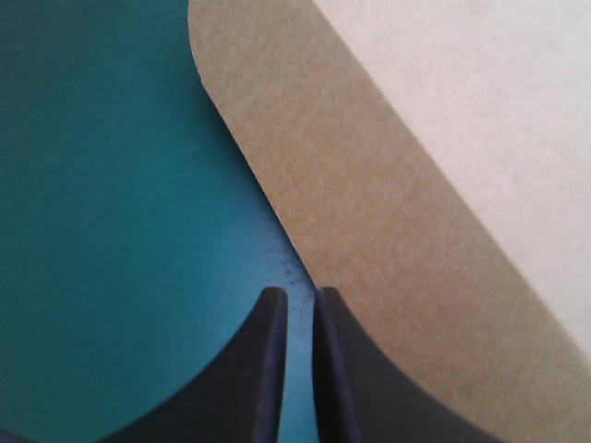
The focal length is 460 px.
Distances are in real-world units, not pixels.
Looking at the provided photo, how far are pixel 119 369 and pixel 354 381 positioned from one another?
0.267 meters

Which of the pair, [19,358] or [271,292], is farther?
[19,358]

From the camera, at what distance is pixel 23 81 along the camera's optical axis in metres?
0.392

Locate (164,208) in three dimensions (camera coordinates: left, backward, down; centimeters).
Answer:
(9.6, -34.0, 0.6)

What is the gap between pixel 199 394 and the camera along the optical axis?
0.235 feet

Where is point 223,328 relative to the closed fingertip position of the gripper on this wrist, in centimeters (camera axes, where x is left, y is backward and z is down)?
(4.8, -18.1, 5.3)

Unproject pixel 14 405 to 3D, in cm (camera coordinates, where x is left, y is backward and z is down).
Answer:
(18.1, -29.7, 13.3)

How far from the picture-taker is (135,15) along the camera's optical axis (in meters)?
0.408

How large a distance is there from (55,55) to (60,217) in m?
0.152

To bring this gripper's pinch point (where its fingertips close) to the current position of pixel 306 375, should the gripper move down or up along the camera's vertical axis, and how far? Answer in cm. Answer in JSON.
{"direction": "down", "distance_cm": 7.8}

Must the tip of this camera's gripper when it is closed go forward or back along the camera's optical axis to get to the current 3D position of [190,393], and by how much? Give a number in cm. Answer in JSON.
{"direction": "back", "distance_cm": 5.0}

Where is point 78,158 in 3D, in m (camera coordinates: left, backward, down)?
(0.170, -0.361, -0.033)

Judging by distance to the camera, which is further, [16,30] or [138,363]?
[16,30]

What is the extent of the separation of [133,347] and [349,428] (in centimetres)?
27.5

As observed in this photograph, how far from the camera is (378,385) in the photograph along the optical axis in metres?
0.075

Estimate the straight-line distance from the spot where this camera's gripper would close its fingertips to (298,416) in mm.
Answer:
185

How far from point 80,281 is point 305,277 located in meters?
0.159

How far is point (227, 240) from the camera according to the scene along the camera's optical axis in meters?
0.326

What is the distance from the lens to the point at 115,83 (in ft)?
1.258

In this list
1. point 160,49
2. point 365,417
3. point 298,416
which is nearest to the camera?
point 365,417

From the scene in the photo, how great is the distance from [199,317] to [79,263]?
99 mm

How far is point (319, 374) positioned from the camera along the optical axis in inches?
3.91

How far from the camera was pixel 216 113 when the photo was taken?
0.365 meters

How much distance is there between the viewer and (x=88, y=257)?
33.0 centimetres

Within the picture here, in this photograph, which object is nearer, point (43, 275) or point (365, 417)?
point (365, 417)

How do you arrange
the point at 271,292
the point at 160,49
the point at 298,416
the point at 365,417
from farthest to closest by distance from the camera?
the point at 160,49 > the point at 298,416 > the point at 271,292 > the point at 365,417
